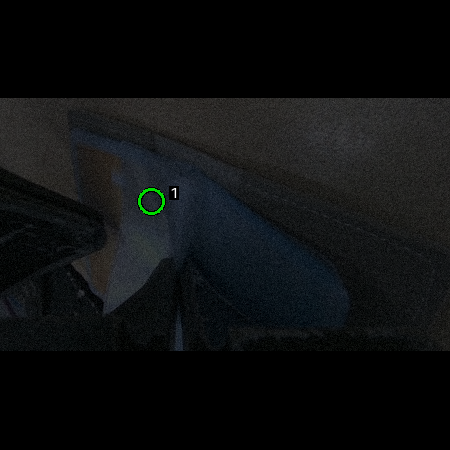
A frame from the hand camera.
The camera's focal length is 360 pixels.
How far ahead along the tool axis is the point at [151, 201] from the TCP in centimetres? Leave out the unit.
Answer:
1.7
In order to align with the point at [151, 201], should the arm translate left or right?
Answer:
left
